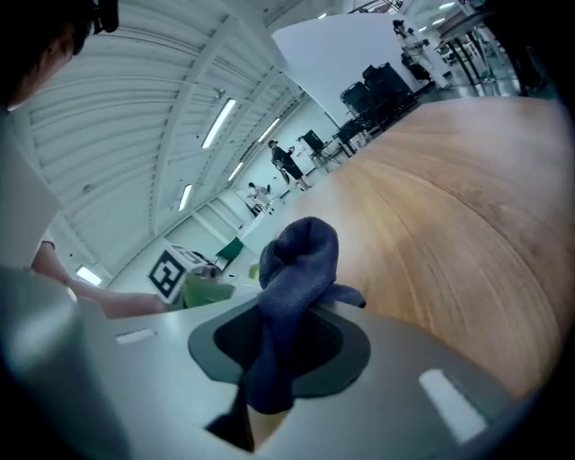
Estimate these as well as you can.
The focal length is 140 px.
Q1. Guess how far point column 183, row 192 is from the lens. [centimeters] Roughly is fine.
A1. 328 centimeters.

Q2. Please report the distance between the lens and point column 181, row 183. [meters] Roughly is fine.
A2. 3.36 meters.

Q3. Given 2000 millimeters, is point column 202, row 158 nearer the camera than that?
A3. No.

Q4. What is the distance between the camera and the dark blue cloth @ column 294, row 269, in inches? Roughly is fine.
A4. 3 inches.

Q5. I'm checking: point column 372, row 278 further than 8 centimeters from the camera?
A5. Yes.

